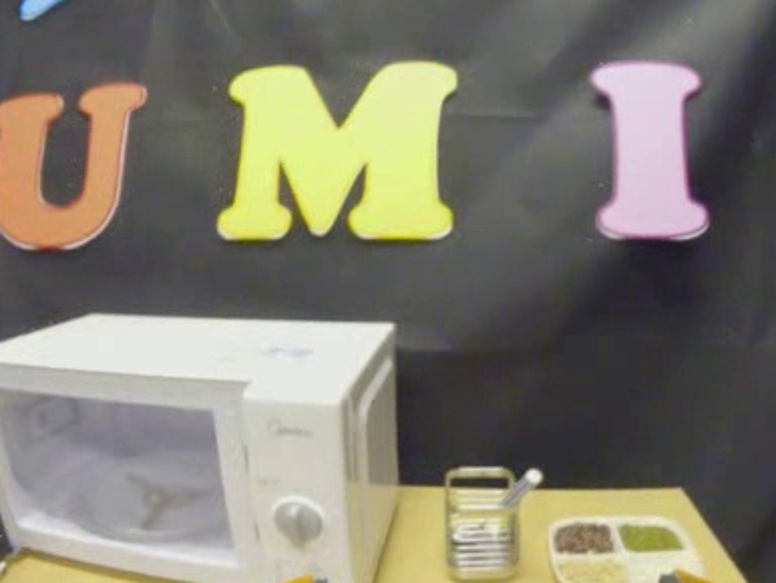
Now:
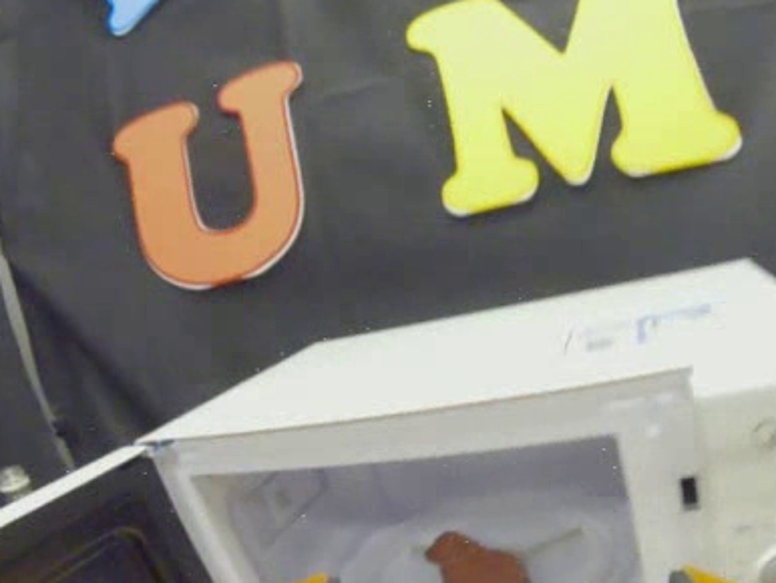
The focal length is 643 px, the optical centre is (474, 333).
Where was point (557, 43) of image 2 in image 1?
[338, 118]
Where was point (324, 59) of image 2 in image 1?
[165, 88]
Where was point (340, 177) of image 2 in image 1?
[149, 187]
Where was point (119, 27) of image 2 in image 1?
[27, 13]
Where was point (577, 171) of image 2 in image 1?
[320, 225]
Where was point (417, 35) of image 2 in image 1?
[237, 86]
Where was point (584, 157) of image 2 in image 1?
[327, 215]
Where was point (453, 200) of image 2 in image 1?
[224, 226]
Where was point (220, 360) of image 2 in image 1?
[28, 309]
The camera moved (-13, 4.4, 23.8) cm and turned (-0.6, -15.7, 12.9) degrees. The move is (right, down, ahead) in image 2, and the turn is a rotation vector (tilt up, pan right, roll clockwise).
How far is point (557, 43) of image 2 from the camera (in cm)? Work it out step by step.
Same point in image 1: (338, 118)
Lens distortion: too large to triangulate
Depth ≈ 69.0 cm
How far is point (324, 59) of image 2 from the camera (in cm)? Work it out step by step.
Same point in image 1: (165, 88)
Lens distortion: too large to triangulate
Depth ≈ 75.5 cm
